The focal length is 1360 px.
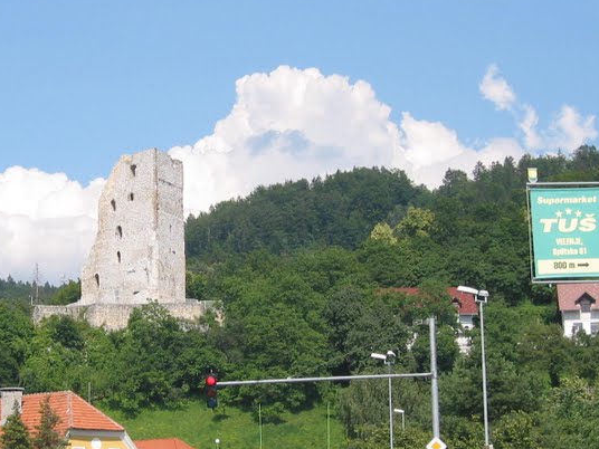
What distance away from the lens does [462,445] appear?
61.7 metres

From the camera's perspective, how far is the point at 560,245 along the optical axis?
1934 cm

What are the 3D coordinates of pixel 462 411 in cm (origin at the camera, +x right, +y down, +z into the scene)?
(799, 923, 6723)

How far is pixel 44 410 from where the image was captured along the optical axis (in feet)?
224

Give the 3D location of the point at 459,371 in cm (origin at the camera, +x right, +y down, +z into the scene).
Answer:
(908, 835, 7755)

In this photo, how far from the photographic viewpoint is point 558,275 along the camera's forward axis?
1910cm

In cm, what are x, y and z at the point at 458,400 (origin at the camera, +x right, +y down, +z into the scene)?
(782, 867, 6717)

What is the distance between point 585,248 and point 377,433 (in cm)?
6169

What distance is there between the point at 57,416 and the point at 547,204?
55608mm

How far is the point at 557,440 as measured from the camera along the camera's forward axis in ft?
202

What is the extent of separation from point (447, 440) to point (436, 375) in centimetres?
2039

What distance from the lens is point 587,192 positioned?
19.6 meters

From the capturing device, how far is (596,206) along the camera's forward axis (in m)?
19.6

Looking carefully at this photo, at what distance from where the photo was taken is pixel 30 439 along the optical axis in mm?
66422

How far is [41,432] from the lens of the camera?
66.8 m

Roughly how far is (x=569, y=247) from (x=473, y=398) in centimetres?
4779

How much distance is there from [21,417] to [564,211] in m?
63.0
